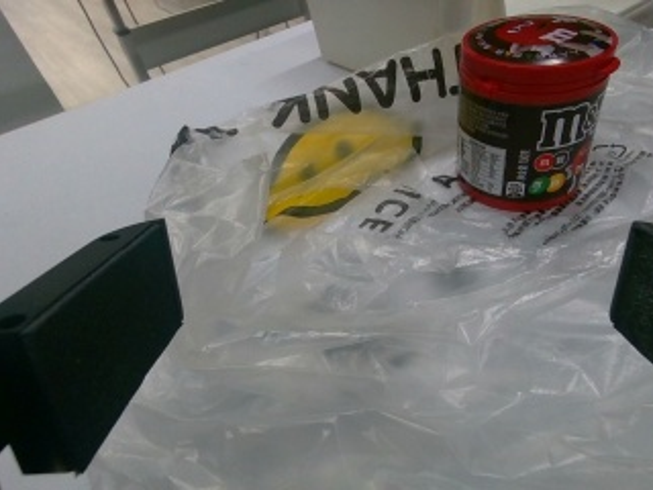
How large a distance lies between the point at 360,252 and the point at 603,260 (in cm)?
10.3

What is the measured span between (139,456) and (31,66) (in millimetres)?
1348

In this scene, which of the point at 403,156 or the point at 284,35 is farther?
the point at 284,35

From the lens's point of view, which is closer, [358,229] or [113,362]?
[113,362]

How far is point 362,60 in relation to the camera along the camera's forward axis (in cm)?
34.7

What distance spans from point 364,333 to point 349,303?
0.056 ft

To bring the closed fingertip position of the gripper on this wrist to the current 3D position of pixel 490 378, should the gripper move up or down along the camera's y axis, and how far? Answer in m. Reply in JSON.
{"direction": "down", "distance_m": 0.045}

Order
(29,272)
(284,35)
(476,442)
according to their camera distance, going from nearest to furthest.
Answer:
(476,442)
(29,272)
(284,35)

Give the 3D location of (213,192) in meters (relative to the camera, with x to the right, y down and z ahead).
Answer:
(-0.044, -0.021, 0.180)

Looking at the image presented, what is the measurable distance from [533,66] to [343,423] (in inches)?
5.85

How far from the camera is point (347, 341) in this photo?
16.9cm

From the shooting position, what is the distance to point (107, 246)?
0.081 metres

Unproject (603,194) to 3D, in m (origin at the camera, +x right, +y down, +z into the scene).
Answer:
(0.138, -0.025, 0.210)

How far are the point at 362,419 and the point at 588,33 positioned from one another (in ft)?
0.585

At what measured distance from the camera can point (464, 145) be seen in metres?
0.211

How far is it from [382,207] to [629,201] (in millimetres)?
121

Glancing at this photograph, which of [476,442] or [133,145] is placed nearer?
[476,442]

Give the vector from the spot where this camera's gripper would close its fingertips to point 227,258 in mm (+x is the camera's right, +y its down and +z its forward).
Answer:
(-52, 2, 41)

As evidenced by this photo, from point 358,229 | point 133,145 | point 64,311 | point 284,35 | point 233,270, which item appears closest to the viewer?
point 64,311

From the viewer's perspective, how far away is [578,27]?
18.1 cm

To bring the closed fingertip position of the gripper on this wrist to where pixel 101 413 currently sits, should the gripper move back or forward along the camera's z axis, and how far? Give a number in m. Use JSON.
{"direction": "back", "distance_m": 0.037}

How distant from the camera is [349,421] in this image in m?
0.136

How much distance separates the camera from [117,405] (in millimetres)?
77

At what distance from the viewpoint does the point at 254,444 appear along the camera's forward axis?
14.4 centimetres

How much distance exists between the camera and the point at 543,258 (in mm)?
177

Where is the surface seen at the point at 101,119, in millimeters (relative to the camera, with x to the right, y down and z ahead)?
(-186, -104, 383)

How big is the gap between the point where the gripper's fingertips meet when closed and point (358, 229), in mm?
103
